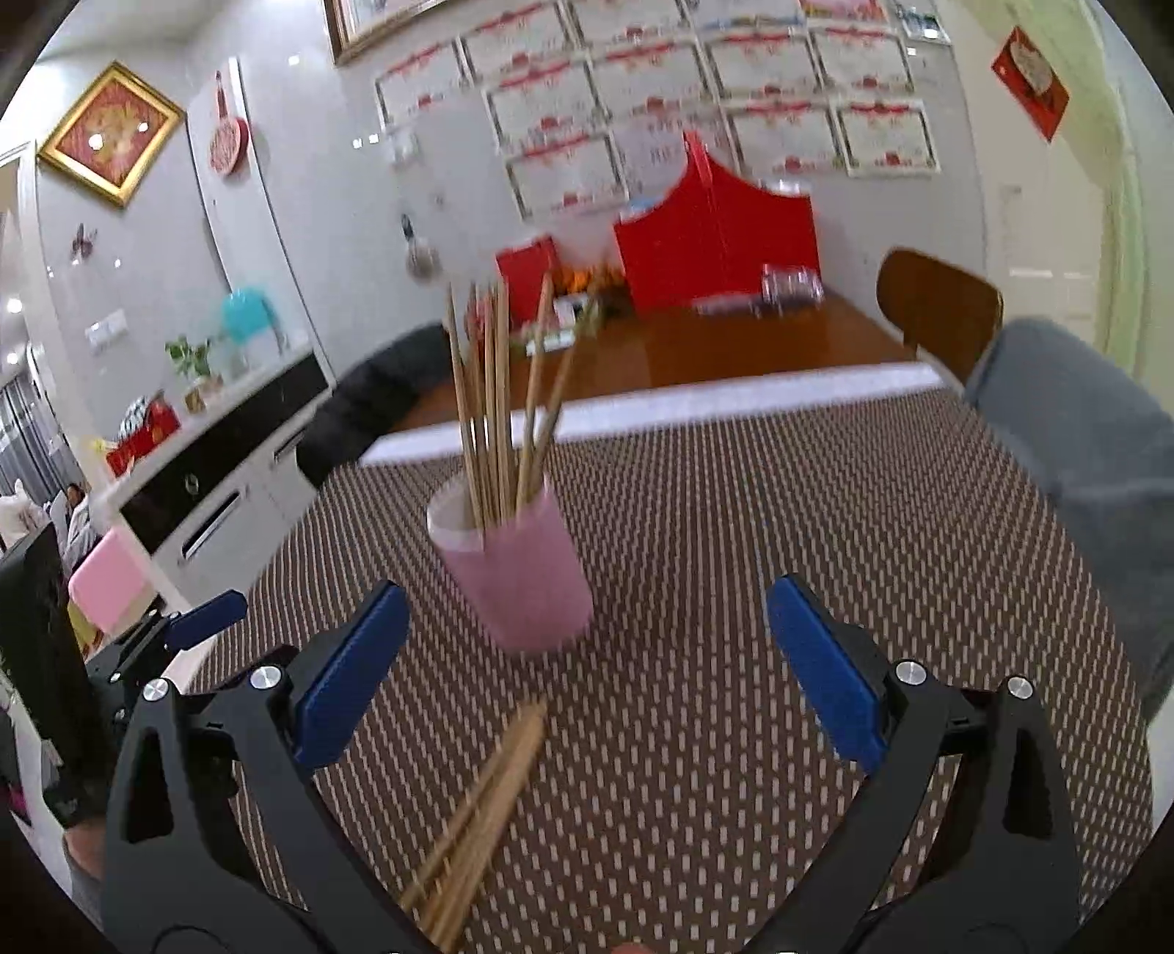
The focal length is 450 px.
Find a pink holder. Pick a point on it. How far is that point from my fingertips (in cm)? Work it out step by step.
Where the fingertips would meet: pixel (592, 577), depth ≈ 12.9 cm
Pink holder: pixel (519, 574), depth ≈ 25.3 cm
Forward = object depth - fingertip depth = 25.3 - 12.9 = 12.4 cm
Right of the fingertips ≈ -4.1 cm
Down from the fingertips ≈ 3.4 cm
Distance = √(forward² + right² + down²) = √(12.4² + (-4.1)² + 3.4²) = 13.5 cm
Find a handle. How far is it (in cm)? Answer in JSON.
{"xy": [234, 501], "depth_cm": 96.9}
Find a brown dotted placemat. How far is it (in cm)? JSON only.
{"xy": [687, 789], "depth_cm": 18.5}
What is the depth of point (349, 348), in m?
1.322
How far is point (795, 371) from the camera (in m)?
0.532
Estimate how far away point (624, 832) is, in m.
0.172
